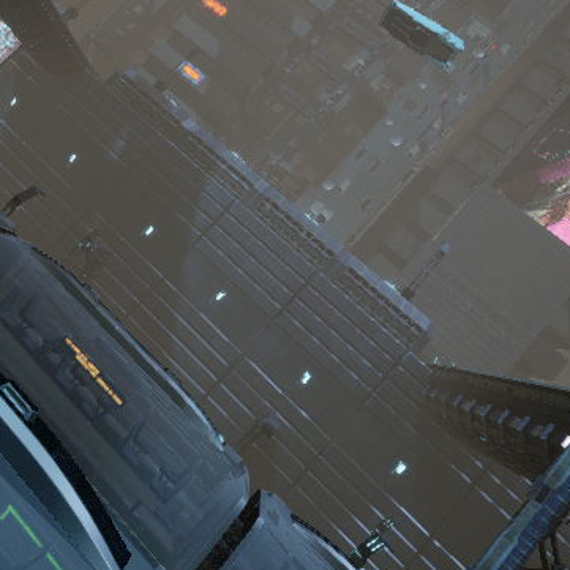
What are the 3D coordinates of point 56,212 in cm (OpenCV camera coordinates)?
(-1343, -421, 2763)

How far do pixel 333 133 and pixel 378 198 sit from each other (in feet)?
29.6

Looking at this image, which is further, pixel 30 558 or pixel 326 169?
pixel 326 169

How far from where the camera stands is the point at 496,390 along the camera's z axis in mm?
20936

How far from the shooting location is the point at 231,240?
92.5 feet

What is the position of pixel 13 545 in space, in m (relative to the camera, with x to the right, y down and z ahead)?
(-5.26, 4.93, 9.92)

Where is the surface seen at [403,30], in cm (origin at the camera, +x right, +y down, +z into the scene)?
(622, -1355, 2632)

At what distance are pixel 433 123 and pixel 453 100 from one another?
4.43m

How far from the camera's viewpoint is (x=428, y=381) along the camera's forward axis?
2816 cm

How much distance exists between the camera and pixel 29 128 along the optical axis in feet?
92.2

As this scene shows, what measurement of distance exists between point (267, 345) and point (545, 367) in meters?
25.2

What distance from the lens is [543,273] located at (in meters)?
40.6

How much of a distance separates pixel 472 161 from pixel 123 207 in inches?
1187

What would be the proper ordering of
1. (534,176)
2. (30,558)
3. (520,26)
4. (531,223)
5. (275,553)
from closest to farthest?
(30,558) < (275,553) < (531,223) < (520,26) < (534,176)

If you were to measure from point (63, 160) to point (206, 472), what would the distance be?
19.1 m

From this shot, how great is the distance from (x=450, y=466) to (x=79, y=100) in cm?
2836

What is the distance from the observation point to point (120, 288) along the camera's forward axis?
27553mm

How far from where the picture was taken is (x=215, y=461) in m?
27.4

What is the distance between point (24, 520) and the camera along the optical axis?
32.7 feet

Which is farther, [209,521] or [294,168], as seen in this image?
[294,168]

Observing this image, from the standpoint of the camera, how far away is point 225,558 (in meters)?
10.6

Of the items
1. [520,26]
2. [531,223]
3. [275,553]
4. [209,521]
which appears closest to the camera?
[209,521]
